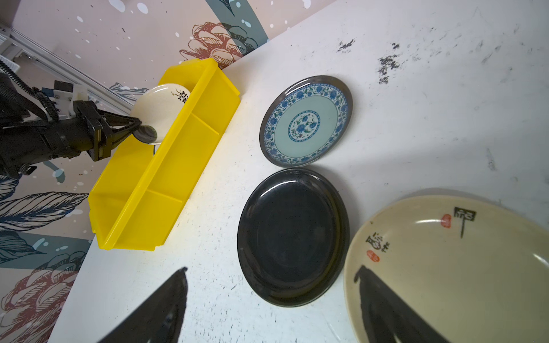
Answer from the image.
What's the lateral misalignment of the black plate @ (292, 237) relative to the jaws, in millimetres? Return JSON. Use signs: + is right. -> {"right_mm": 23}
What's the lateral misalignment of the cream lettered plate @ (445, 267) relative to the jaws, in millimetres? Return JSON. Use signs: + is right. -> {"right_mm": 144}
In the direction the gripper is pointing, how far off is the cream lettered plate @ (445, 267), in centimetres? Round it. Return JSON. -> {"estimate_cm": 5}
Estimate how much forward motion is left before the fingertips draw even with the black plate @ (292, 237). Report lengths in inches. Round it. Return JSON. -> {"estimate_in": 5}
